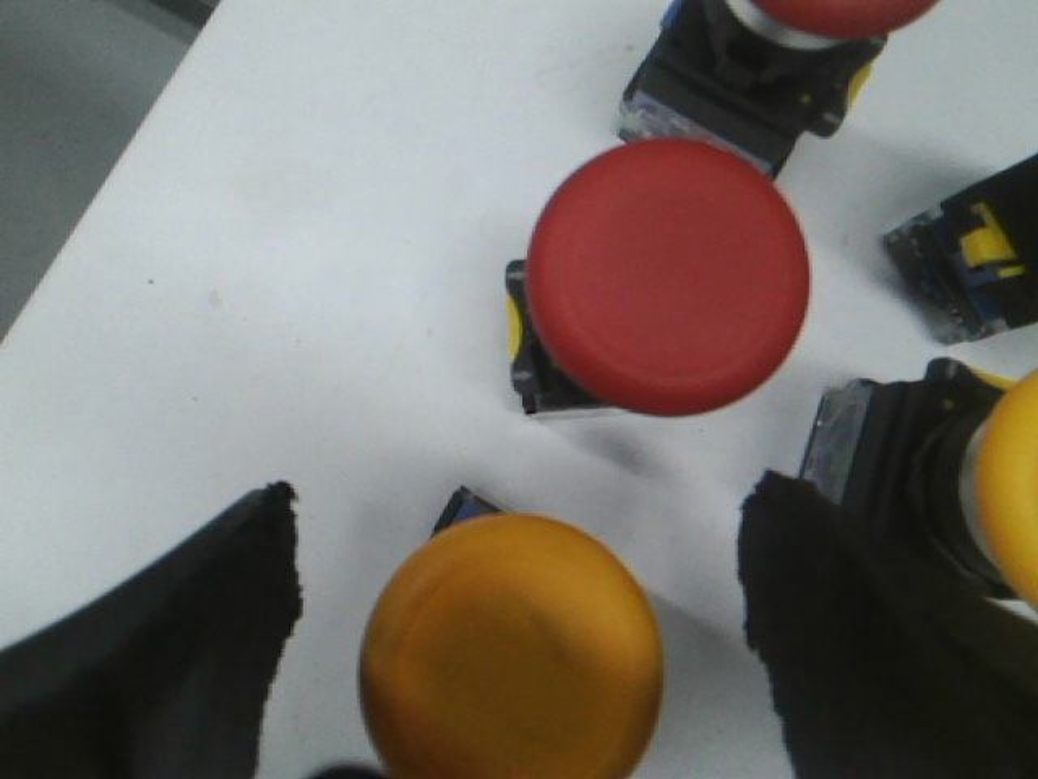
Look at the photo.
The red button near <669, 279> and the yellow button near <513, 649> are 5 cm apart.
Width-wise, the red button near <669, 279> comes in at 4 cm.
